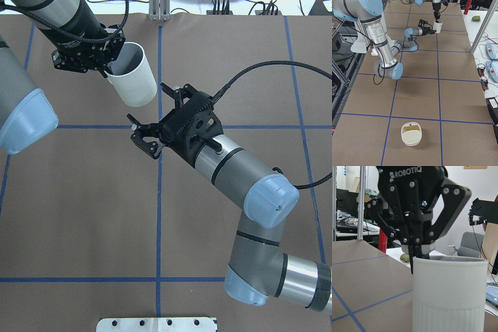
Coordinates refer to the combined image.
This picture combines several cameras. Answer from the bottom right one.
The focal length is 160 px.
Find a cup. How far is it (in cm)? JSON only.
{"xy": [448, 294], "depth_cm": 16.4}
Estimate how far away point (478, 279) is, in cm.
17.0
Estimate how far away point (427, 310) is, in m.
0.176
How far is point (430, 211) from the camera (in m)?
0.191
